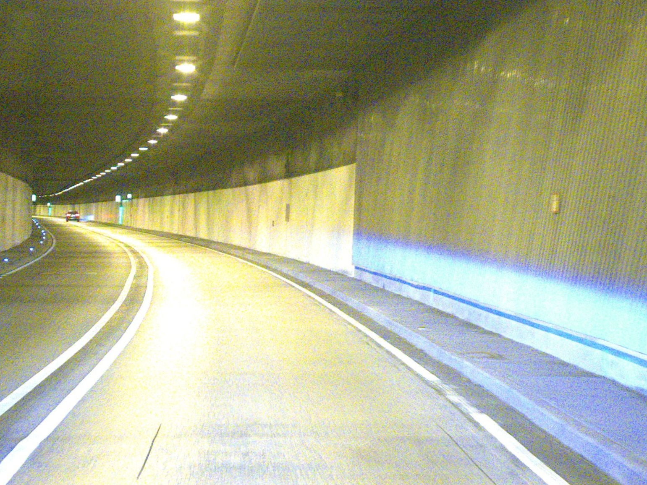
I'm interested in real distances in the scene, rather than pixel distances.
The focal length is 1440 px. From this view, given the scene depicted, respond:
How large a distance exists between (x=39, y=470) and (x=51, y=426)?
1931 millimetres

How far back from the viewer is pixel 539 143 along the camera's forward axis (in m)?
15.8

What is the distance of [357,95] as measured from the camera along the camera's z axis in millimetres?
32959

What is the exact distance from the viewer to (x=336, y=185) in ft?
128

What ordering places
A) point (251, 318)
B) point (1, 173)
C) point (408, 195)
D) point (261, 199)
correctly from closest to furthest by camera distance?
1. point (251, 318)
2. point (408, 195)
3. point (1, 173)
4. point (261, 199)

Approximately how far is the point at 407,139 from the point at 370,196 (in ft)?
17.0

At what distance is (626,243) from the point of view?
12214 millimetres

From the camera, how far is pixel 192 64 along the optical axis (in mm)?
30635

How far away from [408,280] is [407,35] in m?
4.46

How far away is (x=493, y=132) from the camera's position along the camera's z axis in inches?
735

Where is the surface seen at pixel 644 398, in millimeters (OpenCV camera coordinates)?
(2475, 1198, 11163)

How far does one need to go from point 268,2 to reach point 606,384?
39.3ft

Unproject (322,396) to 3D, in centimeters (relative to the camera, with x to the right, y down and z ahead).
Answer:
(-1, 128, 1208)

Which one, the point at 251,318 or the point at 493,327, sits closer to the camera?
the point at 493,327

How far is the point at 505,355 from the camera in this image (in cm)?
1442

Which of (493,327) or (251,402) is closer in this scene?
(251,402)

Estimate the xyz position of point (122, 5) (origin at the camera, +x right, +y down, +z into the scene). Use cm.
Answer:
(-314, -369, 2241)

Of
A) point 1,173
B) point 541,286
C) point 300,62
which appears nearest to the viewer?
point 541,286

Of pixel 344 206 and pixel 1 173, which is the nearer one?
pixel 344 206

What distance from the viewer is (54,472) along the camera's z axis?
8467 millimetres

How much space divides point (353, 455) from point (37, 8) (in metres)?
15.5

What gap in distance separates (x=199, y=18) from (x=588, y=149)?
11.0 m

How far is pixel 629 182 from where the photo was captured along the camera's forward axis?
12180 mm
